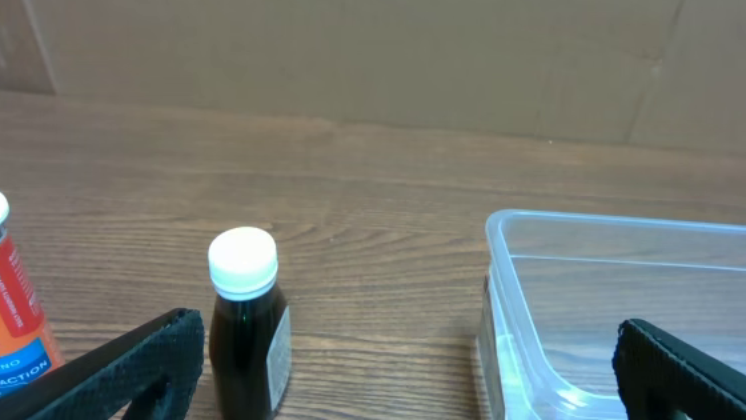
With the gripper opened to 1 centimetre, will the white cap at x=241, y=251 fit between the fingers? No
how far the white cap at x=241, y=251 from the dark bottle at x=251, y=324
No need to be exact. About 3 centimetres.
